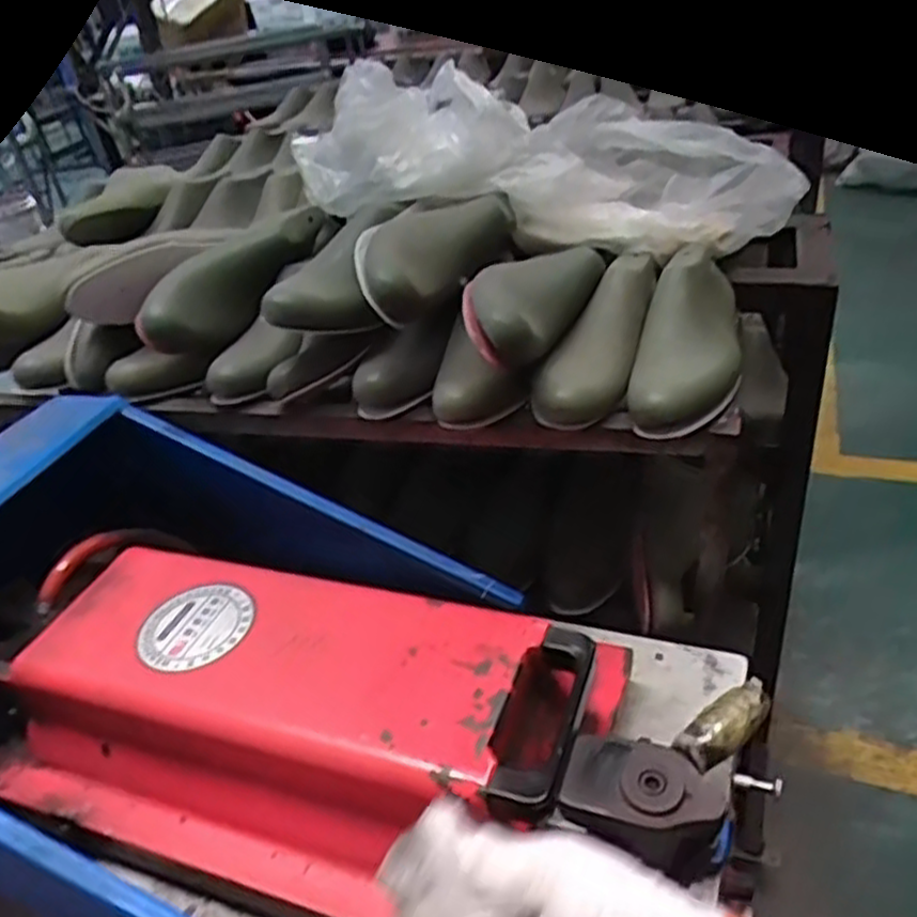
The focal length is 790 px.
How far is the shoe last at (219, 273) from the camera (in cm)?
87.9
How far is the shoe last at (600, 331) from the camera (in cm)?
76.4
